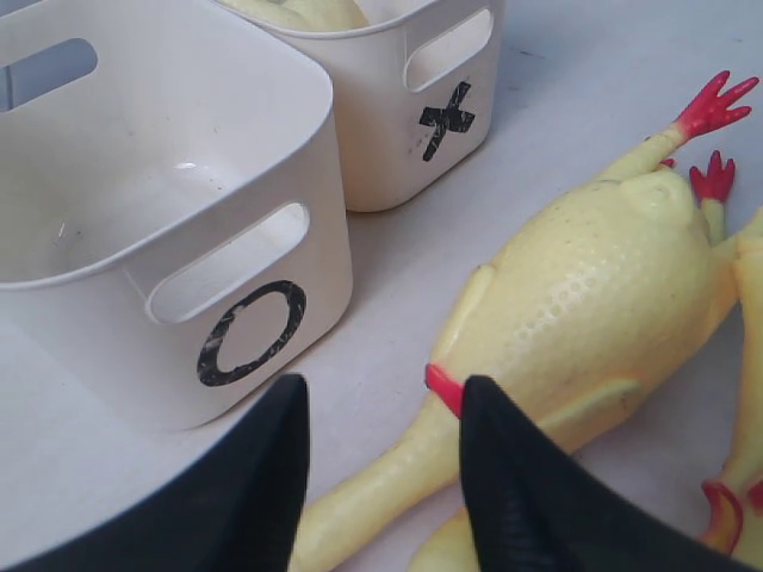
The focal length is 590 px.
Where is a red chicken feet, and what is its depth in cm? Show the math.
Position in the image: (708, 113)
Edge pixels: (702, 89), (734, 121)
Size in pixels = sqrt((734 - 702)**2 + (121 - 89)**2) = 45 px
Physical size ~ 2.3 cm
Distance from the camera = focal length * physical size / size in pixels = 590 * 2.3 / 45 = 30.2 cm
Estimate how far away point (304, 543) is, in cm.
22.9
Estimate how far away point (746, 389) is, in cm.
23.6
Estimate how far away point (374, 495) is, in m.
0.23
